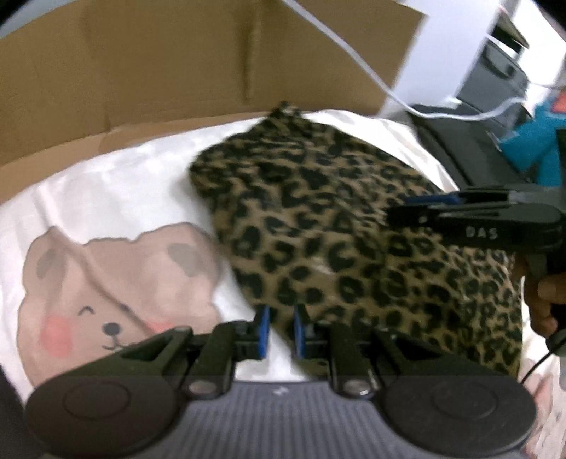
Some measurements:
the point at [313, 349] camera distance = 9.3 centimeters.
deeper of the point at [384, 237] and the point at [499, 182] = The point at [499, 182].
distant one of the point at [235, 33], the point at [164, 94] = The point at [164, 94].
